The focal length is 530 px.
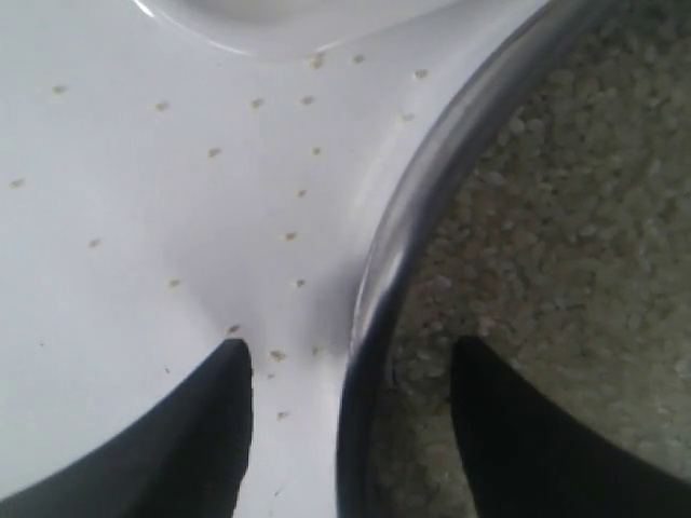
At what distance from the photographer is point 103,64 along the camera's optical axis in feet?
0.38

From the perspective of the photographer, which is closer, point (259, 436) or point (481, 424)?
point (481, 424)

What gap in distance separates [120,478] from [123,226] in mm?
68

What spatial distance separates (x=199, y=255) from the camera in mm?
125

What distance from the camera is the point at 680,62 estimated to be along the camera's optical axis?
11.0cm

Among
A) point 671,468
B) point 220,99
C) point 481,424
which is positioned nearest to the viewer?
point 481,424

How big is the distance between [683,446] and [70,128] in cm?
16.7

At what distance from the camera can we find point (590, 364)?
12.7 cm

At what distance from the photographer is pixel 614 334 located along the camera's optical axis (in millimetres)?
126

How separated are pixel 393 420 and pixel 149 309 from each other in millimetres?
64

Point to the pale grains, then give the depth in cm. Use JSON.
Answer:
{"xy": [540, 216], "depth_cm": 11.6}

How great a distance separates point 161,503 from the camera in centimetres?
6.5

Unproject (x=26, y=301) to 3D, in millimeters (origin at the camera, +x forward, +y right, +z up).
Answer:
(125, -74, -16)

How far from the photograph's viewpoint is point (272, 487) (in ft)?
0.46

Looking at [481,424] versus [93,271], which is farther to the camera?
[93,271]

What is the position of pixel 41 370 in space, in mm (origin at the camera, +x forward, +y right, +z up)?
(130, -73, -33)

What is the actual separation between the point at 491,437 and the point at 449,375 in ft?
0.10

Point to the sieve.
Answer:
[378, 271]

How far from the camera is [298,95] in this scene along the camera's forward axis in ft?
0.39
